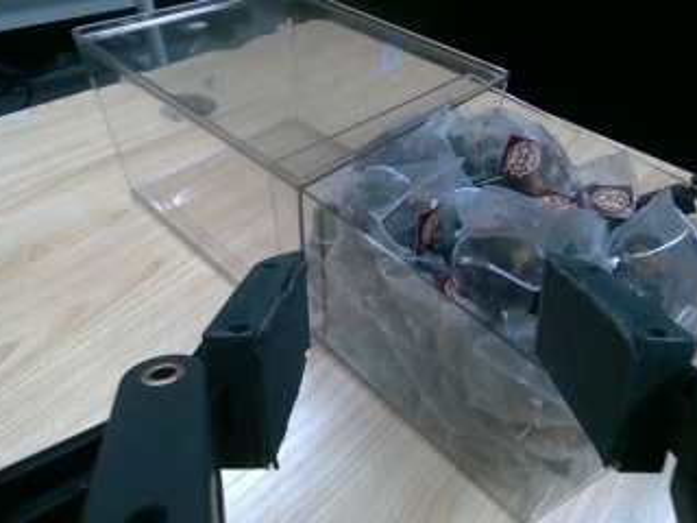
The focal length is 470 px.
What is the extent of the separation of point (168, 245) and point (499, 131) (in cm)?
21.4

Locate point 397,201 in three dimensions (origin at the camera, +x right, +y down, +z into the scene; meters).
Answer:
(0.019, -0.023, 0.183)

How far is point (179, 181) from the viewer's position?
0.27 m

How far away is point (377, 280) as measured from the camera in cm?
18.6

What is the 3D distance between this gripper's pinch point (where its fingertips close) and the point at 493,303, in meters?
0.07

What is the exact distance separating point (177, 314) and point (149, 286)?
30mm

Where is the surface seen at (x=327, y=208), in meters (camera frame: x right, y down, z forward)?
(-0.008, -0.021, 0.184)

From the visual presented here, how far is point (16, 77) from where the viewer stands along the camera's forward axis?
5.611ft

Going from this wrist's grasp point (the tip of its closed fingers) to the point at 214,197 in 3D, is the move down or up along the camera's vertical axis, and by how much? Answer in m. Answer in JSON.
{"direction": "up", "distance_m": 0.040}

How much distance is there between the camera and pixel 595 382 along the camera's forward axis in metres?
0.08

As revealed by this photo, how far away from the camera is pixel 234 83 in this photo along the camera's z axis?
356 millimetres

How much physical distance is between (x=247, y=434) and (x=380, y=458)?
160mm

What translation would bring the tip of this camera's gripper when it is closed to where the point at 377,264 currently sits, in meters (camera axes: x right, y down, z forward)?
(-0.005, -0.006, 0.066)

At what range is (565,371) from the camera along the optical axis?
0.289ft

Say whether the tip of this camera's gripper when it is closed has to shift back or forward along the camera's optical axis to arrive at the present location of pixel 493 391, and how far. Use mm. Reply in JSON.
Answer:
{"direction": "forward", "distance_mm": 52}

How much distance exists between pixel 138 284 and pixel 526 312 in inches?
8.73

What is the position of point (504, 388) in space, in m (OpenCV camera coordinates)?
(0.054, 0.044, 0.159)

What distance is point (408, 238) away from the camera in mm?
186

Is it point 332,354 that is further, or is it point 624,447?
point 332,354

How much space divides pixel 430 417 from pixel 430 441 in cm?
2.2

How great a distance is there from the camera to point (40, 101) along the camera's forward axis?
159.5 centimetres

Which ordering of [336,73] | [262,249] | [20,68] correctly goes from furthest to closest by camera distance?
1. [20,68]
2. [336,73]
3. [262,249]

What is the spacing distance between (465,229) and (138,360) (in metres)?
0.18

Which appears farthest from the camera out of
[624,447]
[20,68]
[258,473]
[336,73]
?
[20,68]

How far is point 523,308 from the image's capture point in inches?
6.81

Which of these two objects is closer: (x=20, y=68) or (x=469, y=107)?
(x=469, y=107)

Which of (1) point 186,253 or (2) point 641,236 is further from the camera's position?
(1) point 186,253
